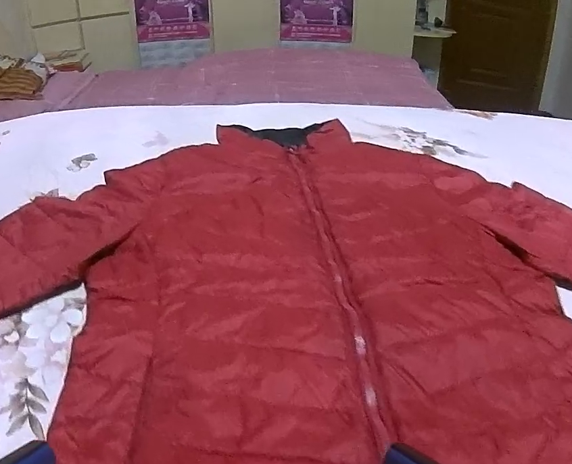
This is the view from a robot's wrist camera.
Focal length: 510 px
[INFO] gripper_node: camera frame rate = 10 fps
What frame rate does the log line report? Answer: The log line reports a camera frame rate of 10 fps.
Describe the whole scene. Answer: A garment is spread out flat on a pale covered surface in an indoor room. Behind it is a wide pink-covered surface, with two matching pink and purple posters on the wall beyond. A brown door is at the upper right, and some folded or piled items sit at the upper left.
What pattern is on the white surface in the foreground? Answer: It has a printed pattern of flowers and leaves.
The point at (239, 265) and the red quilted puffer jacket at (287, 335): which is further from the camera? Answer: The point at (239, 265) is further away.
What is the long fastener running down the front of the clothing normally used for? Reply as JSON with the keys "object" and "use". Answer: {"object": "zipper", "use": "opening and closing the front of the garment"}
